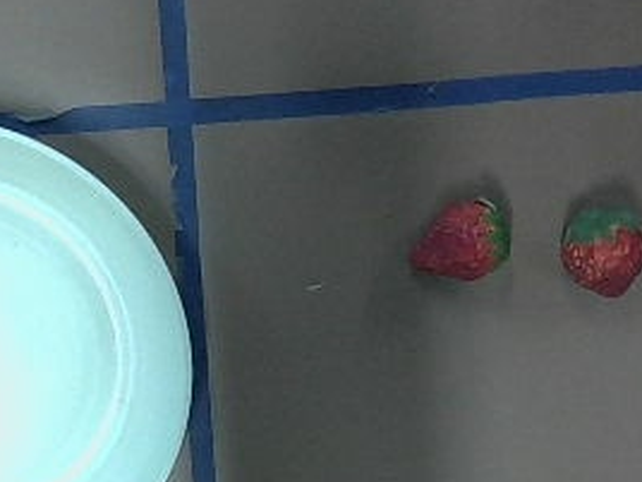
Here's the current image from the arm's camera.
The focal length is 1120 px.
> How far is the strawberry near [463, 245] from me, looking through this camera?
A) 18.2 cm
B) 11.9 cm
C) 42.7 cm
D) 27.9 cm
C)
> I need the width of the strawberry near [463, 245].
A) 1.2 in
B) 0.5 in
A)
